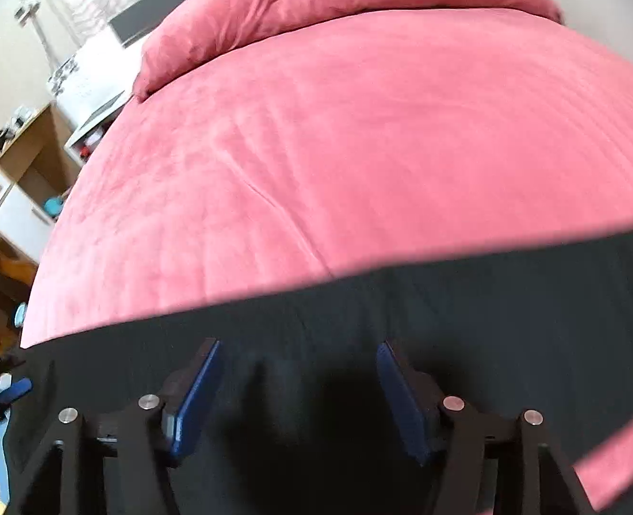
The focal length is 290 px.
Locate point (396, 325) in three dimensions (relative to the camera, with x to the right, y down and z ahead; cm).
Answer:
(5.3, 4.4, 18.4)

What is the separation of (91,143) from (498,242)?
1968mm

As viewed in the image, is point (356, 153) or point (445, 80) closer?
point (356, 153)

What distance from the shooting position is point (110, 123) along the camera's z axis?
51.69 inches

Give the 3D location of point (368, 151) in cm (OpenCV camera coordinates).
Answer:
(5.7, -11.6, 30.4)

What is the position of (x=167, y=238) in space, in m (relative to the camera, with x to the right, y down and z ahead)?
(-0.173, -0.023, 0.311)

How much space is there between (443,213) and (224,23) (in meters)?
0.915

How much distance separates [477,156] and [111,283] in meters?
0.450

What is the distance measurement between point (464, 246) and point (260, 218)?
19.1 cm

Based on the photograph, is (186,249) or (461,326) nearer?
(461,326)

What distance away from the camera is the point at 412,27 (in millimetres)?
570

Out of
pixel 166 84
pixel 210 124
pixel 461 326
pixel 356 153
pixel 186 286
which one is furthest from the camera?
pixel 166 84

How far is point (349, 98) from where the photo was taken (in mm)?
385

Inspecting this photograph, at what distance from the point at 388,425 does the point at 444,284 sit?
98 mm

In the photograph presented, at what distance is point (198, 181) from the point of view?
14.12 inches

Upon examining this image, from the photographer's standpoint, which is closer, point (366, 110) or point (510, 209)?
point (510, 209)

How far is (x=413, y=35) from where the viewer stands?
0.525 metres

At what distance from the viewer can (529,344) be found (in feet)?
0.498

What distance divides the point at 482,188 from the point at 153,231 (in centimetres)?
37.4

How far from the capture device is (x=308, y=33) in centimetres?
69.4

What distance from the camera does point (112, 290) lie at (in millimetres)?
294

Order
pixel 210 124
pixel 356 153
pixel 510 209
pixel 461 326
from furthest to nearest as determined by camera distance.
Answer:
1. pixel 210 124
2. pixel 356 153
3. pixel 510 209
4. pixel 461 326

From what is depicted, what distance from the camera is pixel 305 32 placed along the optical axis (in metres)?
0.706
